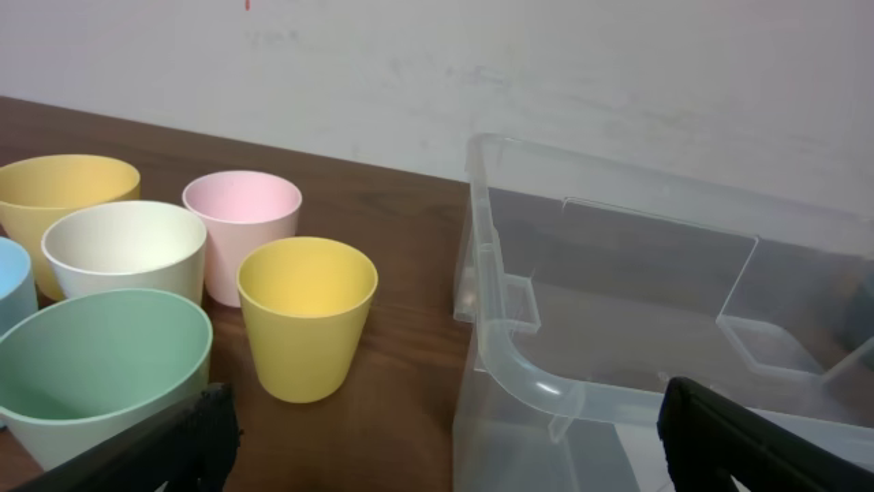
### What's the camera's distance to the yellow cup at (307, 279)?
293 millimetres

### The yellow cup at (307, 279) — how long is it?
100 millimetres

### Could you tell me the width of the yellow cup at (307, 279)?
71 millimetres

